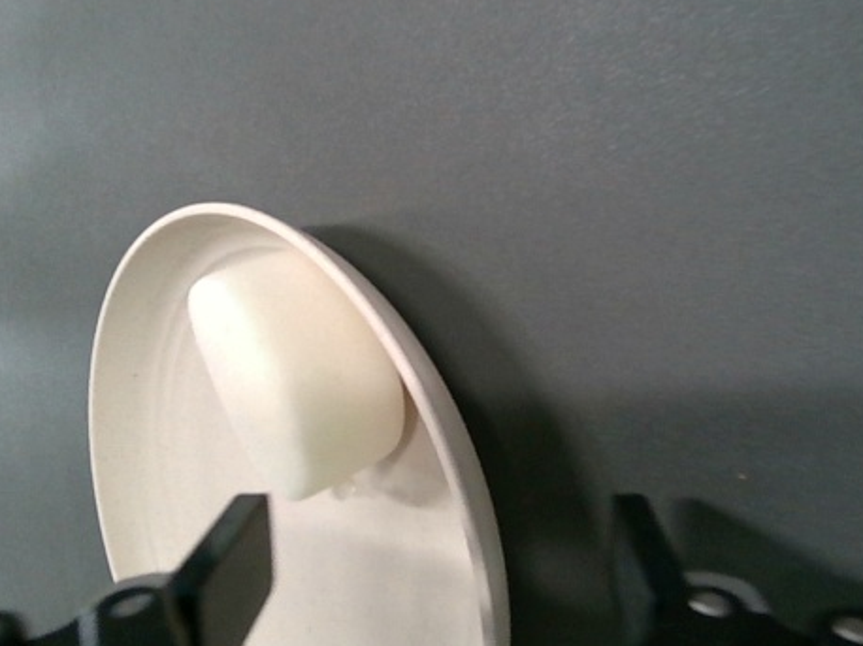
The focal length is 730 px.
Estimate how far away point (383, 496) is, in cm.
20.8
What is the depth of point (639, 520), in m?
0.139
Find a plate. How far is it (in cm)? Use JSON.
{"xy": [168, 385], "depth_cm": 27.1}
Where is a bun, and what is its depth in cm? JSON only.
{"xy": [294, 375], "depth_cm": 17.4}
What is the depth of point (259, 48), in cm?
23.0
